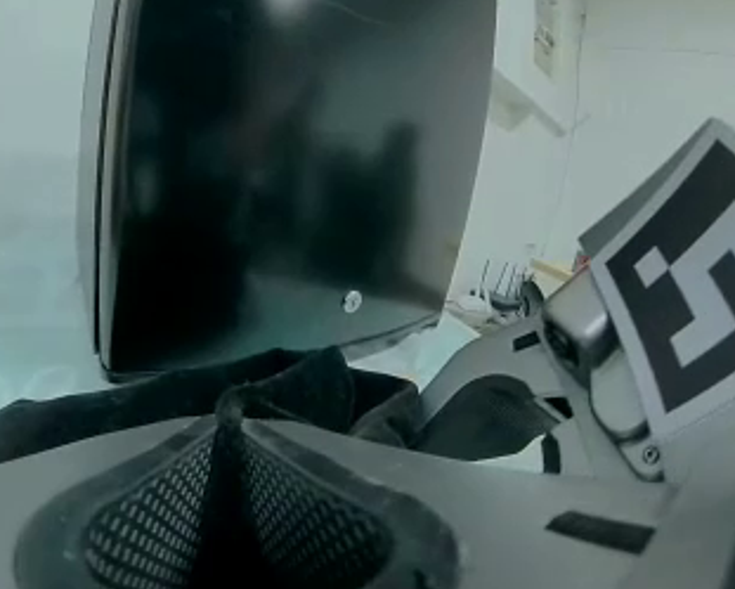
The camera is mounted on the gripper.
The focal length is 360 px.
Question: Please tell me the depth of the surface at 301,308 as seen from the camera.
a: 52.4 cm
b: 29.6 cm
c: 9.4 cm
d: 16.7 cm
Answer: b

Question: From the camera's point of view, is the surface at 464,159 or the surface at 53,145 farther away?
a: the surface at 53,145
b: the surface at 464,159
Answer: a

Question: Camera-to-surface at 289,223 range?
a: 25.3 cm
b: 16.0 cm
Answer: a

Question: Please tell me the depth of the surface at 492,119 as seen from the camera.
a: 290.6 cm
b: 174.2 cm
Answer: b

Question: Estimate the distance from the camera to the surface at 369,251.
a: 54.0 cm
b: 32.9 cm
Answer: b

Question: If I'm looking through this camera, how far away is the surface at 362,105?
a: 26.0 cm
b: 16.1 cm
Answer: a

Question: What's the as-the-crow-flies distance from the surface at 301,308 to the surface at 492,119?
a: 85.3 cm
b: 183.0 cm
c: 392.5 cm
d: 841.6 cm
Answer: b

